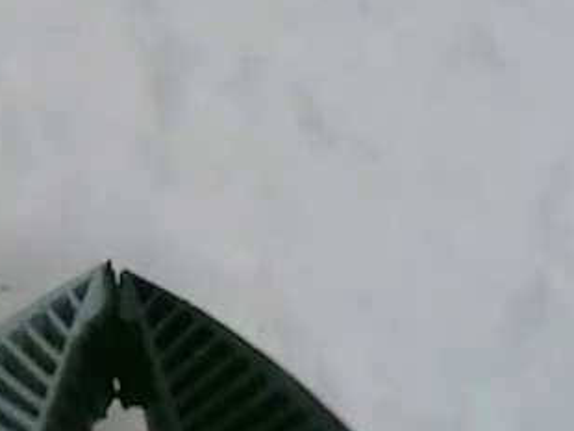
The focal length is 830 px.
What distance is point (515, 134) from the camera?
0.139 meters

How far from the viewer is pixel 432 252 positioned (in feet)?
0.455

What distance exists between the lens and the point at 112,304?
12.0cm

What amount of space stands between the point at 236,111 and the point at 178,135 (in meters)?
0.011

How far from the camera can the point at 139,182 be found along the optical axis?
0.464 feet

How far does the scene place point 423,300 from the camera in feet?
0.453

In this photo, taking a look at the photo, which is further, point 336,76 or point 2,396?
point 336,76

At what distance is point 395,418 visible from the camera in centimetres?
13.8

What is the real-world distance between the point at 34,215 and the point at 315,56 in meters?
0.056

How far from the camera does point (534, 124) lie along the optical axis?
5.46 inches

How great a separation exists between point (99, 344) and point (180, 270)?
0.093 feet

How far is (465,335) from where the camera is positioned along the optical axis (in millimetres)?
138

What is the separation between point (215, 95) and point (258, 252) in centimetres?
2.7

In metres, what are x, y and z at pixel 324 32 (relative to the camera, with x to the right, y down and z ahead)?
(0.006, -0.031, 0.140)

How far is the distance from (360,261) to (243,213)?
0.066ft

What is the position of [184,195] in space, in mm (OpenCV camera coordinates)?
(-17, -3, 141)

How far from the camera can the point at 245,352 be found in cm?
10.9

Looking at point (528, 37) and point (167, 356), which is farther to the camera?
point (528, 37)

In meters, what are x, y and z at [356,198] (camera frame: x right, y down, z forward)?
(0.011, -0.003, 0.139)

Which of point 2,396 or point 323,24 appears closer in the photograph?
point 2,396

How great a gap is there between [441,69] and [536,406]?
0.177ft
